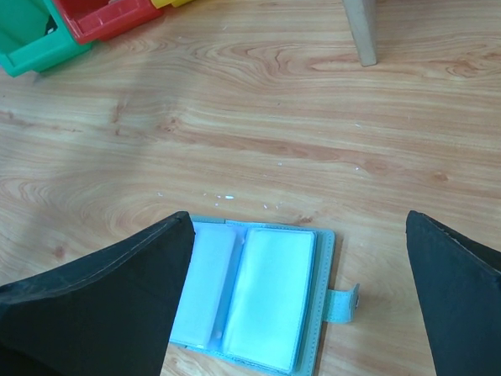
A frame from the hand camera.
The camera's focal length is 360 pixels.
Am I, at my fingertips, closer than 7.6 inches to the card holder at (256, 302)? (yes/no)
yes
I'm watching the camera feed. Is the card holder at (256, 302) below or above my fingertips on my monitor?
below
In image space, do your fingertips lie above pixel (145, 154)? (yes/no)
no
